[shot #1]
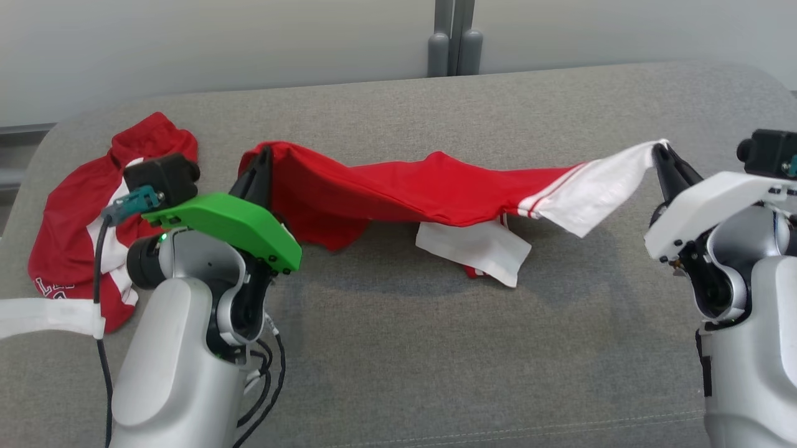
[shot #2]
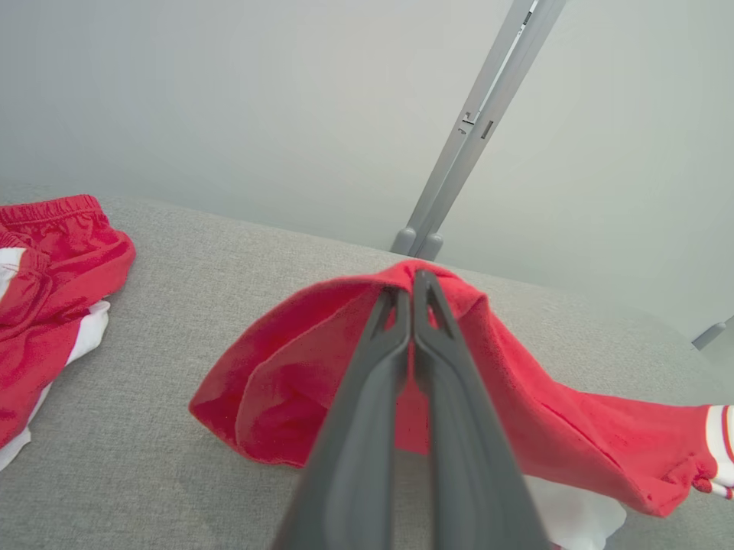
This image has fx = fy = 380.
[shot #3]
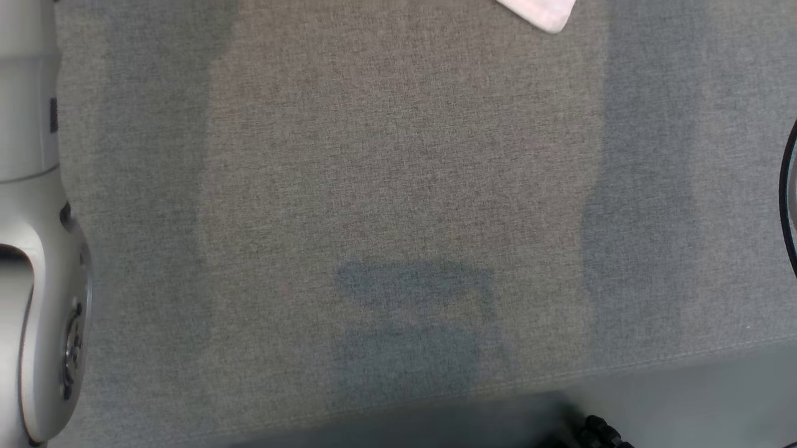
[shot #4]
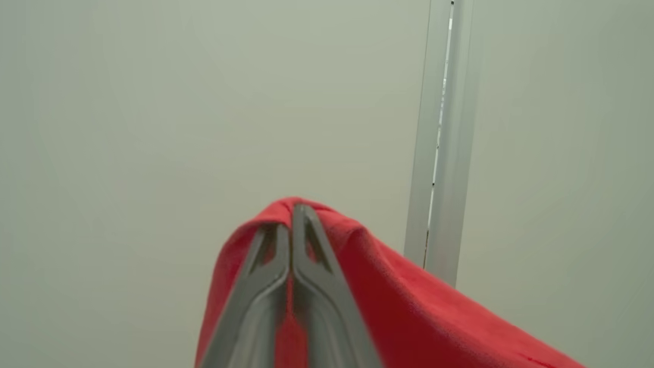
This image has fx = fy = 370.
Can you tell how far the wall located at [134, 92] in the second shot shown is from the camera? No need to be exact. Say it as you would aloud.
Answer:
Fifty-eight centimetres.
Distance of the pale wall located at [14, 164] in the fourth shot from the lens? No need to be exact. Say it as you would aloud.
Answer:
Thirty-three centimetres.
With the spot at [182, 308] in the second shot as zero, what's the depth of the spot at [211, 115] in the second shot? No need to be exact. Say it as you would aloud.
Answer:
Twenty-nine centimetres.
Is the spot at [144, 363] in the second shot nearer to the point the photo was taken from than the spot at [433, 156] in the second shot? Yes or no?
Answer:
Yes.
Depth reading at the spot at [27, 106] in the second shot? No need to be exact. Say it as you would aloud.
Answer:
Fifty-eight centimetres.
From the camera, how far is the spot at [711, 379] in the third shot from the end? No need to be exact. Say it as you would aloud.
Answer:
Fifty-four centimetres.
